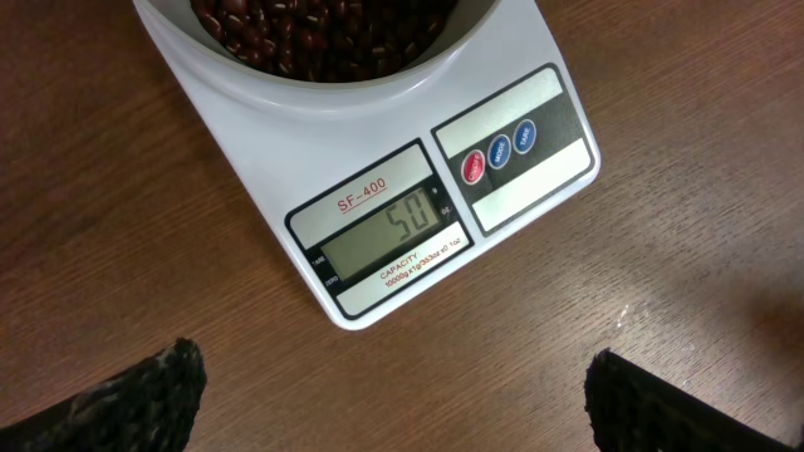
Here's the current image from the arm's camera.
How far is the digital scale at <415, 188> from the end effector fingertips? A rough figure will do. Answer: The digital scale at <415, 188> is 10 centimetres away.
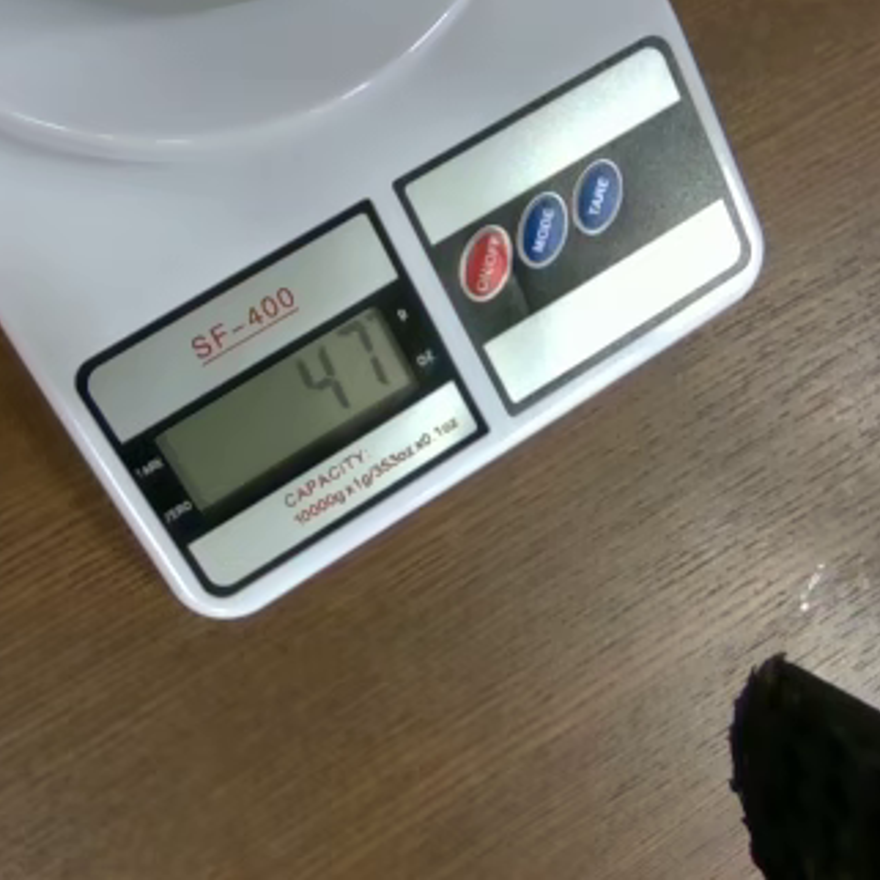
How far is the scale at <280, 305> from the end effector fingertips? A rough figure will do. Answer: The scale at <280, 305> is 10 centimetres away.
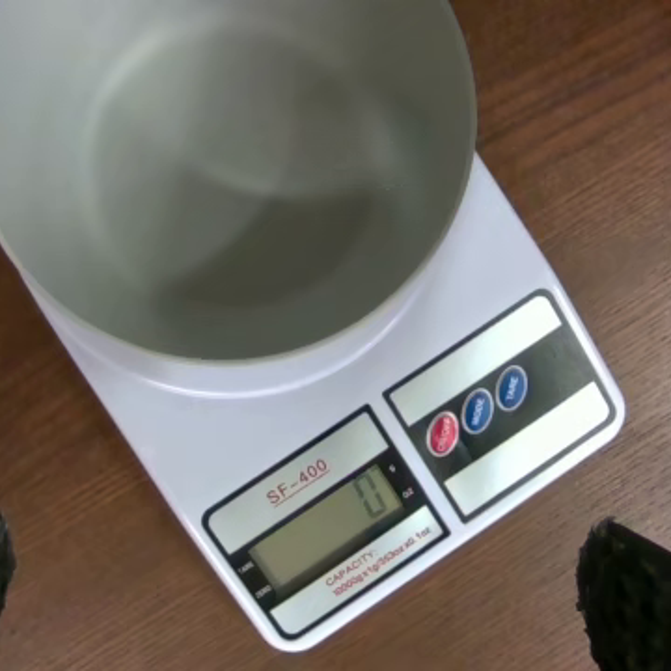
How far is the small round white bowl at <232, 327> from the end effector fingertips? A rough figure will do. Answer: The small round white bowl at <232, 327> is 8 centimetres away.
